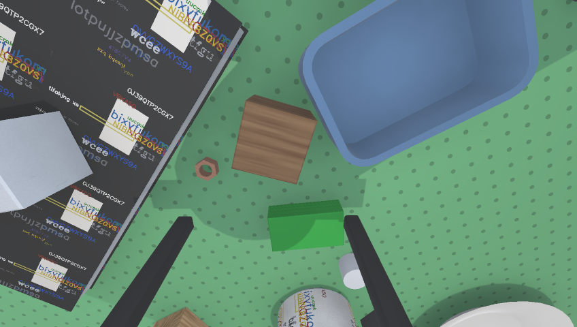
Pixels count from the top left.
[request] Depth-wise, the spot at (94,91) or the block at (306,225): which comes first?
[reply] the spot at (94,91)
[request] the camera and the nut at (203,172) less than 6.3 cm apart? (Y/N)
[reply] N
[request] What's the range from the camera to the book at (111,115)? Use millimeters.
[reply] 119 mm
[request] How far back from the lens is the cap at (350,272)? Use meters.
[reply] 0.167 m
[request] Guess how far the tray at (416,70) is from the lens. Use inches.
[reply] 5.1 in
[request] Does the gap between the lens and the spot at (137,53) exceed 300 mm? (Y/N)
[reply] N
